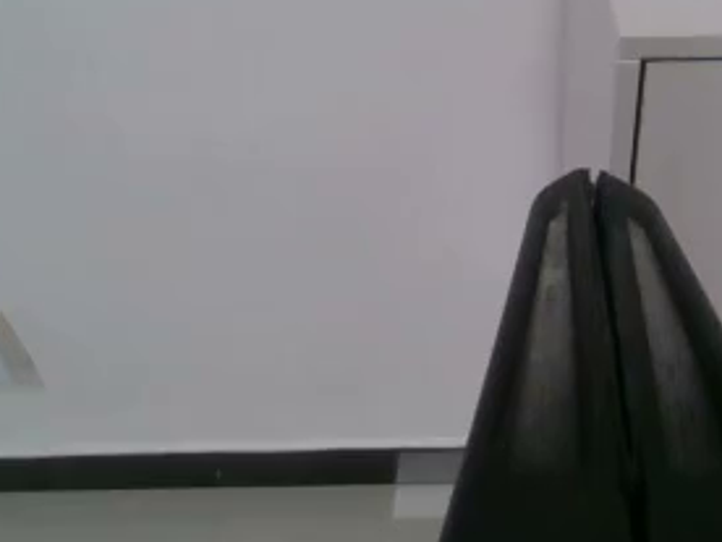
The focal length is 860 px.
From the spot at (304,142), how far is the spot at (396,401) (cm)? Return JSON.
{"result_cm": 30.1}
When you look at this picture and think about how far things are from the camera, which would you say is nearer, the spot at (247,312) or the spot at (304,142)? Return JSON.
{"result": "spot at (304,142)"}
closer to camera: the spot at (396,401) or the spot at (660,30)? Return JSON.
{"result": "spot at (660,30)"}
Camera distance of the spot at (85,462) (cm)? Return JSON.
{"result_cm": 89.9}
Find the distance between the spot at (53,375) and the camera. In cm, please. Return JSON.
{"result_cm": 81.8}
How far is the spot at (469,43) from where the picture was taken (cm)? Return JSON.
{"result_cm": 53.5}
